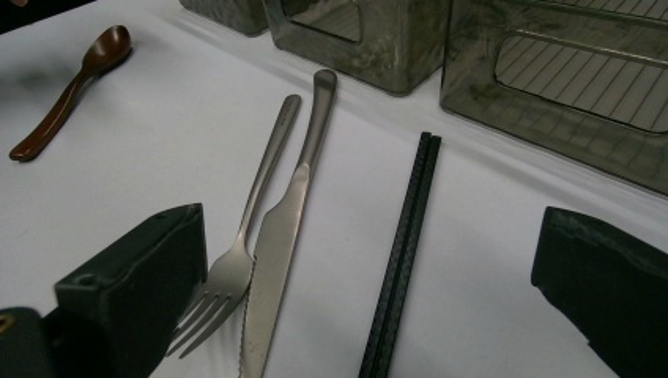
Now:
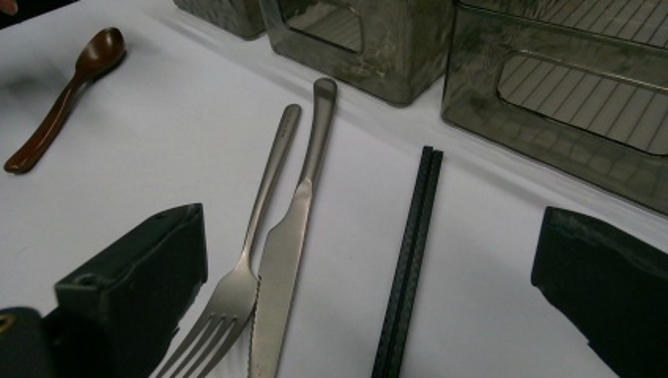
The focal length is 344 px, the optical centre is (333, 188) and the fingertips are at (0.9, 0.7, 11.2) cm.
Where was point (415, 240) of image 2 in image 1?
[411, 222]
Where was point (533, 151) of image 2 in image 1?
[532, 136]
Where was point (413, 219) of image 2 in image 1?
[410, 202]
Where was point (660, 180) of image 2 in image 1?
[663, 161]
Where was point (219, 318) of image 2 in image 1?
[214, 296]
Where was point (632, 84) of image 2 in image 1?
[640, 61]
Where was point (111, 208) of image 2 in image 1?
[111, 193]
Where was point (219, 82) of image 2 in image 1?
[222, 76]
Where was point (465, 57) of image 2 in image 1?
[464, 44]
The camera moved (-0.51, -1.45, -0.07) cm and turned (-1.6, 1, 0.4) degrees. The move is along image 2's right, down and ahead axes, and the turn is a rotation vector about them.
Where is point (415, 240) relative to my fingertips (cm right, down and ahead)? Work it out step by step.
Same point in image 1: (411, 222)
Lens distortion: small
With the camera's turn undone = (411, 222) rotated by (1.6, -1, -0.4) degrees = (405, 212)
Shift in y = 212 - 240 = -28 px
Pixels from centre = 212 - 188 = 24 px
Depth = (focal length · move down - pixels from centre · move ahead) / shift = (344 · (-1.45) - 24 · (-0.07)) / (-28) = (-498.8 - (-1.68)) / (-28) = -497.12 / (-28) = 17.8 cm
Right of the camera = (x - centre x) · depth / focal length = (415 - 333) · 17.8 / 344 = 4.2 cm
Down from the camera = (y - centre y) · depth / focal length = (240 - 188) · 17.8 / 344 = 2.7 cm
Offset = (right, down, depth) - fingertips = (4.2, 2.7, 17.8) - (0.9, 0.7, 11.2) = (3.3, 2.0, 6.6) cm
If I closed now, would that point be between the fingertips? no
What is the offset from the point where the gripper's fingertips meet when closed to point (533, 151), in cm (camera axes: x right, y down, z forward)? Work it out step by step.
Same point in image 1: (532, 136)
Lens distortion: small
With the camera's turn undone = (532, 136) rotated by (1.6, -1, -0.4) degrees = (525, 125)
Shift in y = 125 - 151 = -26 px
Pixels from centre = 125 - 188 = -63 px
Depth = (focal length · move down - pixels from centre · move ahead) / shift = (344 · (-1.45) - (-63) · (-0.07)) / (-26) = (-498.8 - 4.41) / (-26) = -503.21 / (-26) = 19.4 cm
Right of the camera = (x - centre x) · depth / focal length = (533 - 333) · 19.4 / 344 = 11.3 cm
Down from the camera = (y - centre y) · depth / focal length = (151 - 188) · 19.4 / 344 = -2.1 cm
Offset = (right, down, depth) - fingertips = (11.3, -2.1, 19.4) - (0.9, 0.7, 11.2) = (10.4, -2.8, 8.2) cm
If I closed now, would that point be between the fingertips? no
